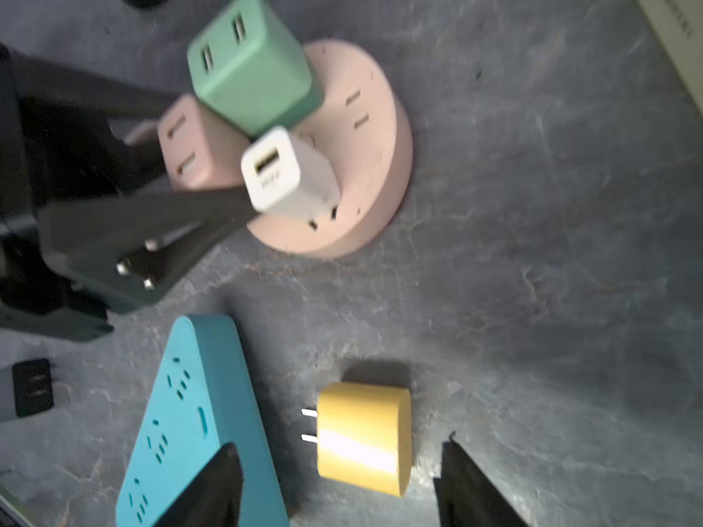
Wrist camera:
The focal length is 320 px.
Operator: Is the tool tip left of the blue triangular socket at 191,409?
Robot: No
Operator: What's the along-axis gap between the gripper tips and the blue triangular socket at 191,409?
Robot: 69 millimetres
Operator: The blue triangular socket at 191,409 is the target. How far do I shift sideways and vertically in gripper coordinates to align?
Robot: 83 millimetres to the left and 54 millimetres down
